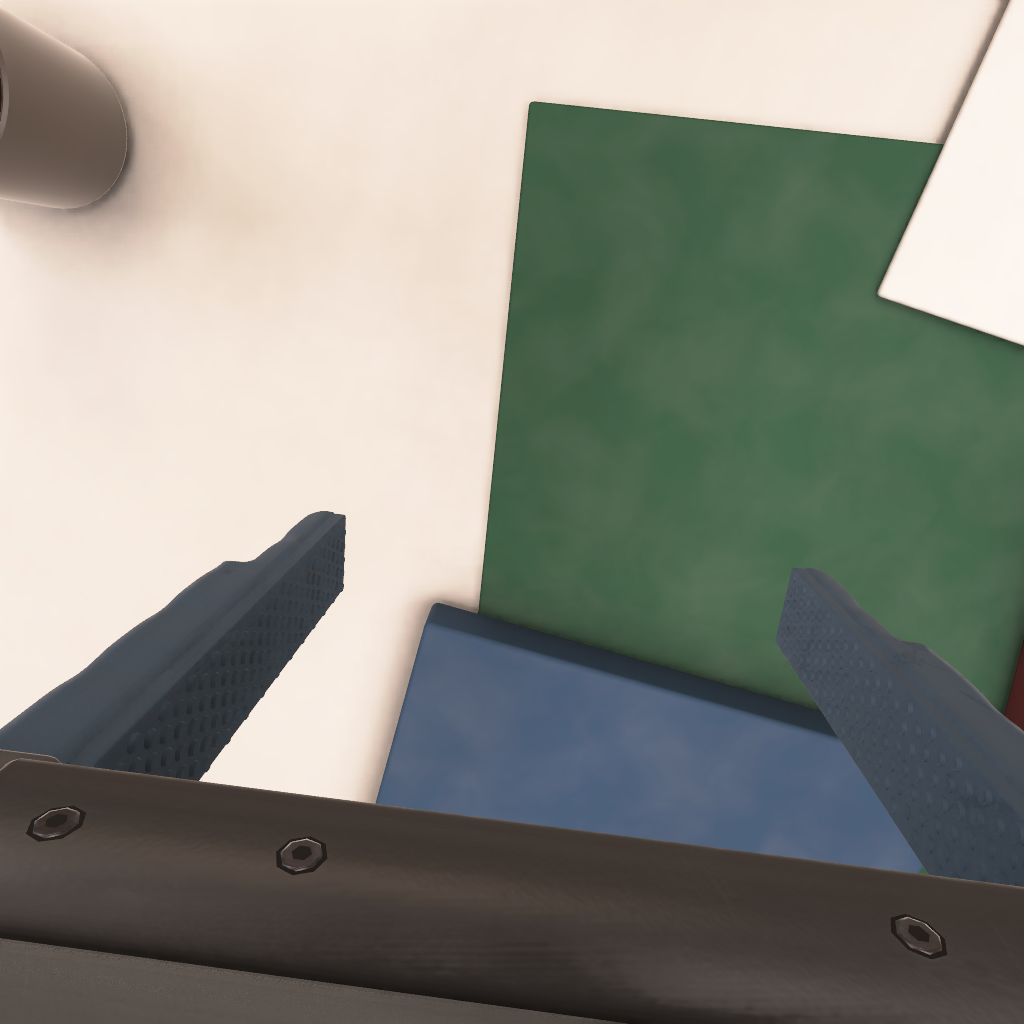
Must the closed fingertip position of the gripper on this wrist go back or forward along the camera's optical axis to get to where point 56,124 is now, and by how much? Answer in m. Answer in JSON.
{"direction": "forward", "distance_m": 0.112}

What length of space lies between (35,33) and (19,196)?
71mm

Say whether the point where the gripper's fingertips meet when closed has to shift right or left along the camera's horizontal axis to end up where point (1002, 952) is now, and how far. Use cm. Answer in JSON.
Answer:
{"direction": "right", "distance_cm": 3.1}

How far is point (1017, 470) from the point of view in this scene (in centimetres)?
40.1

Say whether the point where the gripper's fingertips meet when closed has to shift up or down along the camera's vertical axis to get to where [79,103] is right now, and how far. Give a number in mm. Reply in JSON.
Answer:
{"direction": "up", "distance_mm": 213}

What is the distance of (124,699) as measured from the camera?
0.347ft

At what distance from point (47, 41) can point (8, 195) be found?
0.235ft

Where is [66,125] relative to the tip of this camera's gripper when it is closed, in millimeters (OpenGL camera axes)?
(-221, 198, -119)

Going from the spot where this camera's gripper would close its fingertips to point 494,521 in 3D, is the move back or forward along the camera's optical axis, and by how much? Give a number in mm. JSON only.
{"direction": "forward", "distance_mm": 217}

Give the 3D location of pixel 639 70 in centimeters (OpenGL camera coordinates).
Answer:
(6.5, 22.5, -35.9)

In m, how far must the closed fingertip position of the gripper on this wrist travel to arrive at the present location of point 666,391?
0.222

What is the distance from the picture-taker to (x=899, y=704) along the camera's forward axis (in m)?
0.138

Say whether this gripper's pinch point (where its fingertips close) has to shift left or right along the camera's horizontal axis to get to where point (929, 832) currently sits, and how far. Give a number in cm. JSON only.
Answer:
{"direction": "right", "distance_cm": 5.9}

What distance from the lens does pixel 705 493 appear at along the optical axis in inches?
16.27

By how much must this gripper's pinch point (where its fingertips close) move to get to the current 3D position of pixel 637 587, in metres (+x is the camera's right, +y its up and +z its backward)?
(0.062, -0.027, -0.225)

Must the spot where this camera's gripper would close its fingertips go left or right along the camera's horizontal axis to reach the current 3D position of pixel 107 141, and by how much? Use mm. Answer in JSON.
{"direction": "left", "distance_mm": 220}

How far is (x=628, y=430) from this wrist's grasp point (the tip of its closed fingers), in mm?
216

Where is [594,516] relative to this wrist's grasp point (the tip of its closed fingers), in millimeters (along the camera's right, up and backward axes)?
(35, 17, -214)

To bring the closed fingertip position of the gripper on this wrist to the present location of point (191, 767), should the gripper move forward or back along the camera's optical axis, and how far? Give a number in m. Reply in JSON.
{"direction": "back", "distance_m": 0.085}

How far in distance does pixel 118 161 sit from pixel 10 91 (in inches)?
3.27
